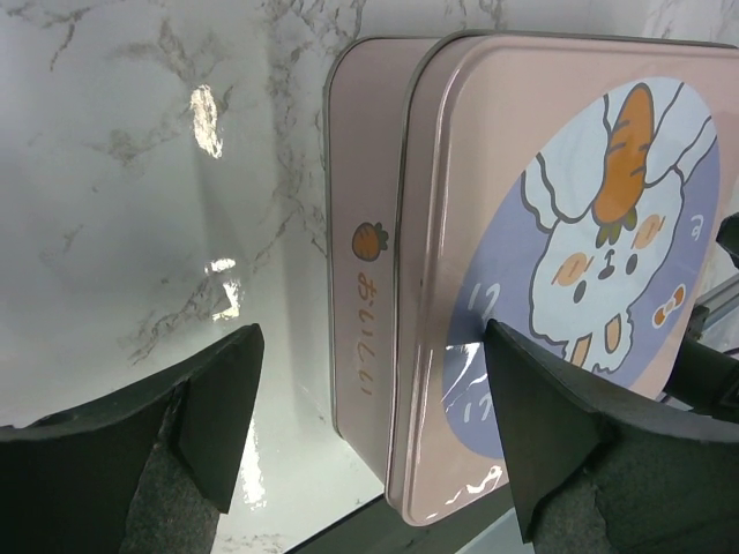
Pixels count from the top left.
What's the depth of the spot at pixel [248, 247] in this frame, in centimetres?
15.4 cm.
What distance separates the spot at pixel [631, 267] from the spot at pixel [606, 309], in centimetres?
2.0 cm.
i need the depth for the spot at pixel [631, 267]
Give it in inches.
7.4 in.
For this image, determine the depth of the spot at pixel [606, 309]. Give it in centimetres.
19.1 cm.
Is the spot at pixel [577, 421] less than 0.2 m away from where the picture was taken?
Yep.
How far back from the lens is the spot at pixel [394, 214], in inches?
5.2 in.
